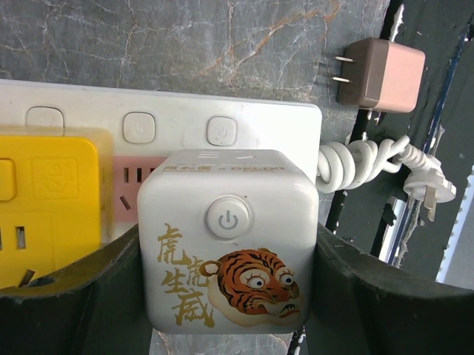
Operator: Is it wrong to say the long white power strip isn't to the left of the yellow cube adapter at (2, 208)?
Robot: no
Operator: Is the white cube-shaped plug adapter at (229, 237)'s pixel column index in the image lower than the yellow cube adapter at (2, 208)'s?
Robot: no
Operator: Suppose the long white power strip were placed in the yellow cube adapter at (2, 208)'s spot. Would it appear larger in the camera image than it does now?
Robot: yes
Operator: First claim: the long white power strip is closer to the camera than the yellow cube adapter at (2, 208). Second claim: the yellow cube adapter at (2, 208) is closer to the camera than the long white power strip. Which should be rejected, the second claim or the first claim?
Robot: the first claim
